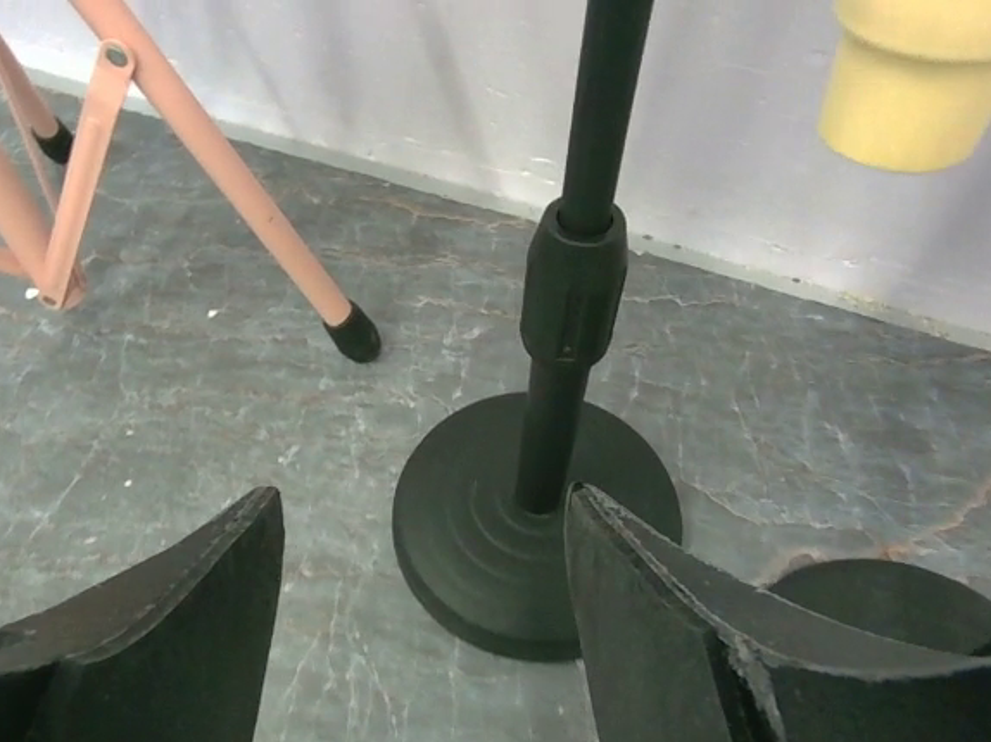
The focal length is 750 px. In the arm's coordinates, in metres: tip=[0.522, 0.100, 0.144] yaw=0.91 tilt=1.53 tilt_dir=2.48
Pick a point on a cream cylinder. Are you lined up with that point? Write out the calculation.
Cream cylinder: at (931, 52)
Going straight down, the gripper lands at: (430, 696)
Offset right in the picture: about 0.073 m
Offset up in the picture: about 0.028 m
Picture right, in the arm's axes = (cos(yaw), sin(yaw)) = (cos(0.91), sin(0.91)) = (0.614, 0.790)
Picture up, in the arm's axes = (-sin(yaw), cos(yaw)) = (-0.790, 0.614)
Move = offset right * picture right + offset up * picture up = 0.073 * (0.614, 0.790) + 0.028 * (-0.790, 0.614) = (0.023, 0.075) m
Goal = tip + move = (0.522, 0.100) + (0.023, 0.075) = (0.545, 0.175) m
Length of the move = sqrt(0.023^2 + 0.075^2) = 0.078 m
Lined up (within 0.02 m)? 0.078 >= 0.02, so no
